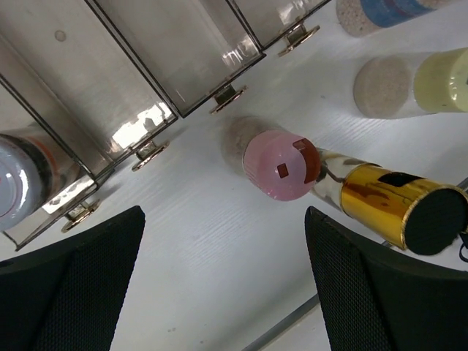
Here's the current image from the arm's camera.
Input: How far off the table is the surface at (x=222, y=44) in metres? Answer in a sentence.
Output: It's 0.000 m up.
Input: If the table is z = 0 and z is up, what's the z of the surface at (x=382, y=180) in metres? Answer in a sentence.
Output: It's 0.139 m up.
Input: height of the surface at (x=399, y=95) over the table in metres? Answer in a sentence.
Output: Its height is 0.058 m.
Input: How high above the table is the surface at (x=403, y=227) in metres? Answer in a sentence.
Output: Its height is 0.169 m.
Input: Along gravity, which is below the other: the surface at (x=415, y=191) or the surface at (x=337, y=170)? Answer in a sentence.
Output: It's the surface at (x=337, y=170).
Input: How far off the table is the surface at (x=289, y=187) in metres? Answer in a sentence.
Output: It's 0.105 m up.
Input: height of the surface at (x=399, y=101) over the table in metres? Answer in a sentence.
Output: It's 0.056 m up.
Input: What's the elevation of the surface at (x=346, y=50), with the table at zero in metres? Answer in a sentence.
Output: It's 0.000 m up.
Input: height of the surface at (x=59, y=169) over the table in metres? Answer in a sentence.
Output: It's 0.060 m up.
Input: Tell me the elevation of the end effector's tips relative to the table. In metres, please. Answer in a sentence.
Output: The tips are 0.145 m up.
